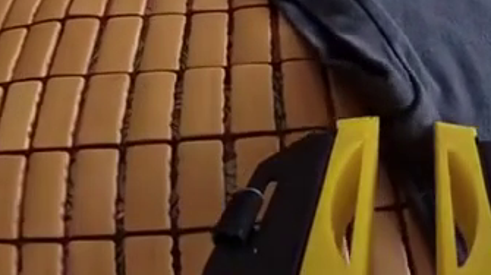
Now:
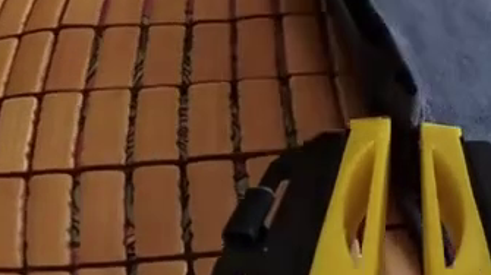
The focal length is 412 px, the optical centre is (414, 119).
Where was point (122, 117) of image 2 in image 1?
[120, 100]
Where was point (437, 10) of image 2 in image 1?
[436, 0]
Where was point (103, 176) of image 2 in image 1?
[100, 153]
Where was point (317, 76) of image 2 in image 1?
[311, 62]
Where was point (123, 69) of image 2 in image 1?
[124, 55]
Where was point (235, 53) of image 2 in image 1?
[230, 40]
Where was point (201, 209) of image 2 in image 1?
[190, 187]
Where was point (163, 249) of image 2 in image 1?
[152, 225]
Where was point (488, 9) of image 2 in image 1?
out of view
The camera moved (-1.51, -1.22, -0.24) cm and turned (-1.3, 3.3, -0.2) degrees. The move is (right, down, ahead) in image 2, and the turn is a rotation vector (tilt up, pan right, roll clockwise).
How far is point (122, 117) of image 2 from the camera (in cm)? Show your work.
Same point in image 1: (120, 100)
Lens distortion: too large to triangulate
Estimated depth ≈ 15.7 cm
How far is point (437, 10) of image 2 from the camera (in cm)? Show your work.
Same point in image 1: (436, 0)
Lens distortion: small
Without the rotation = (436, 0) rotated by (1.3, -3.3, 0.2) degrees = (413, -10)
Disparity in x = 413 − 437 = -24 px
Pixels from centre = 413 − 414 = -1 px
Depth = (focal length × move right − pixels from centre × move ahead) / disparity = (412 × (-1.51) − (-1) × (-0.24)) / (-24) = (-622.12 − 0.24) / (-24) = -622.36 / (-24) = 25.9 cm
